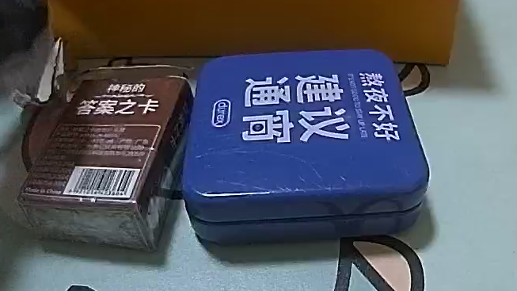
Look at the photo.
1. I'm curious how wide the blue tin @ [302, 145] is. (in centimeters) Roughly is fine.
6 centimeters
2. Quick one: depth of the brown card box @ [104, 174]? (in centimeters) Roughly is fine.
12 centimeters
